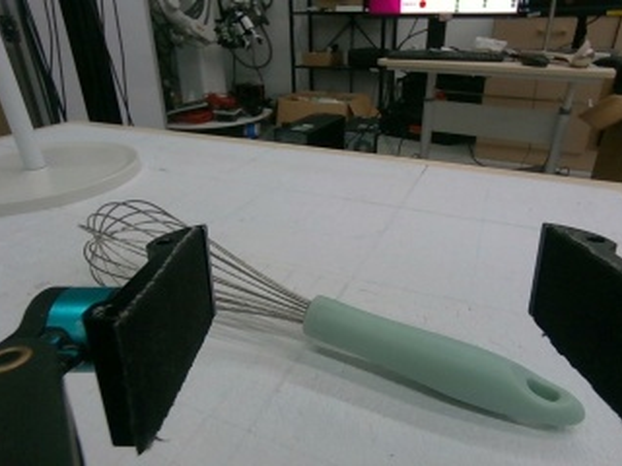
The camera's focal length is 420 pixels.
width of the mint-green handle at (444, 364) in scene (millimetres):
23
est. length of the mint-green handle at (444, 364) (millimetres):
125
the white stand at (32, 179) or the mint-green handle at (444, 364) nearer camera:
mint-green handle
